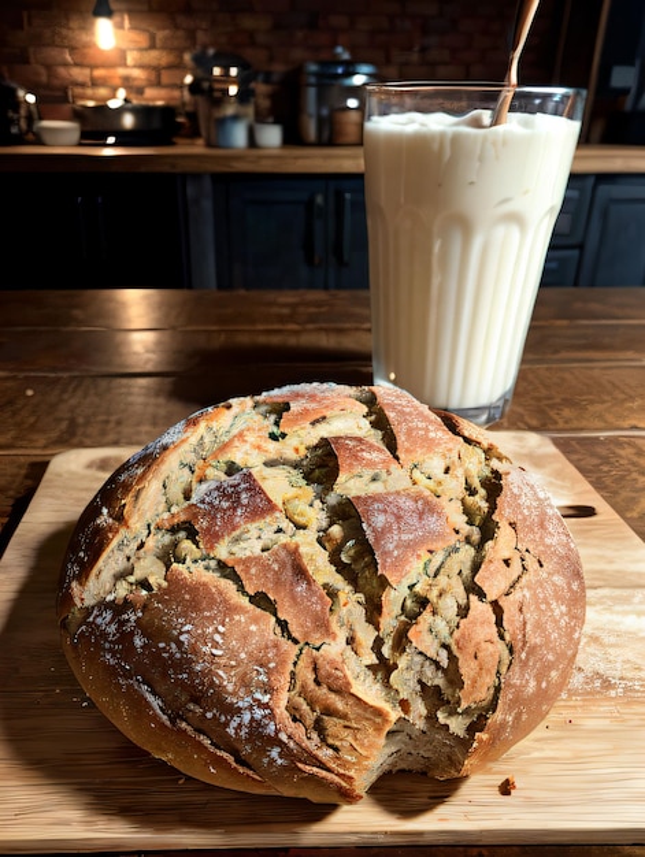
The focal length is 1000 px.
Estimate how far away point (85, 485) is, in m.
0.464
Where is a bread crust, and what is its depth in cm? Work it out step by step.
Pixel: (321, 593)
Edges: (62, 593), (584, 593)
Span in pixels = 584 - 62 = 522 px
Actual span: about 20.4 cm
Distance = focal length * actual span / span in pixels = 1000 * 20.4 / 522 = 39.1 cm
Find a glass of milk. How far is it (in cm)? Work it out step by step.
Pixel: (462, 233)
Edges: (443, 408), (478, 85)
Span in pixels = sqrt((478 - 443)^2 + (408 - 85)^2) = 325 px
Actual span: about 15.4 cm
Distance = focal length * actual span / span in pixels = 1000 * 15.4 / 325 = 47.4 cm
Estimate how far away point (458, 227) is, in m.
0.472
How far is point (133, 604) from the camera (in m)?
0.390
